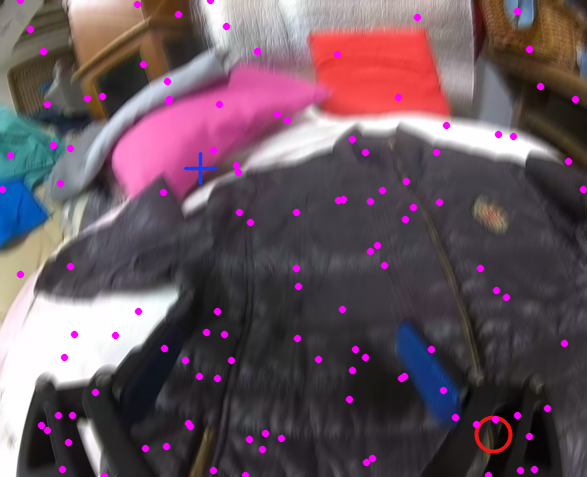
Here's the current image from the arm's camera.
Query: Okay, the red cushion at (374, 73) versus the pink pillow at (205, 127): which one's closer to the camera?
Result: the pink pillow
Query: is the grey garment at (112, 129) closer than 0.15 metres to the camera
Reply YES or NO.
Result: NO
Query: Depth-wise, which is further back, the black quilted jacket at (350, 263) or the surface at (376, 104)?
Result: the surface at (376, 104)
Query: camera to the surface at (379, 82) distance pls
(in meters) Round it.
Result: 0.58 metres
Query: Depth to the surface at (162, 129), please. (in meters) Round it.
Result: 0.33 metres
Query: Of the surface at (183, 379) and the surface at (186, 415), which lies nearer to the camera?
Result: the surface at (186, 415)
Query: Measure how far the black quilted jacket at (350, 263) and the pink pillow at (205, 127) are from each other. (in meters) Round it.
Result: 0.30 metres
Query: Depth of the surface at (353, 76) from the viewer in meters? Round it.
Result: 0.60 metres
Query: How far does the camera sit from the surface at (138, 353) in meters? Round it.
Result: 0.07 metres
